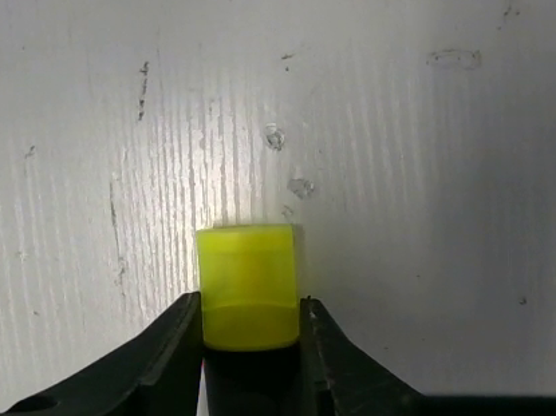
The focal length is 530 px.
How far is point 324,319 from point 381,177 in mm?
44

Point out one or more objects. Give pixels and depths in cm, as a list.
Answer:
- yellow-black highlighter [247,292]: 13.5 cm
- white table [456,191]: 14.2 cm

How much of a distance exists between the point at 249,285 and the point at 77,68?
7.9cm

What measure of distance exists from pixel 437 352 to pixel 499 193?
0.05 m

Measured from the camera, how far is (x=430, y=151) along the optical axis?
0.467 ft

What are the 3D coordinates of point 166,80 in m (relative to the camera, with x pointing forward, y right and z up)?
(0.149, -0.031, 0.035)

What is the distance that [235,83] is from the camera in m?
0.15

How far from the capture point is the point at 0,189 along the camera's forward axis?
15.7 centimetres

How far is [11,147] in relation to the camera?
0.511ft

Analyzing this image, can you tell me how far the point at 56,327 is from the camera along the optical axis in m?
0.16

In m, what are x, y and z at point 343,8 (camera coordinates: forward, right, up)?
(0.142, 0.017, 0.052)

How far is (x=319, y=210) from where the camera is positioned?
0.15 metres

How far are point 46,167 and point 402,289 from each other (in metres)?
0.11

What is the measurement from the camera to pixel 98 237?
0.15 meters

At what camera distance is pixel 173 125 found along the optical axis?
0.491 ft
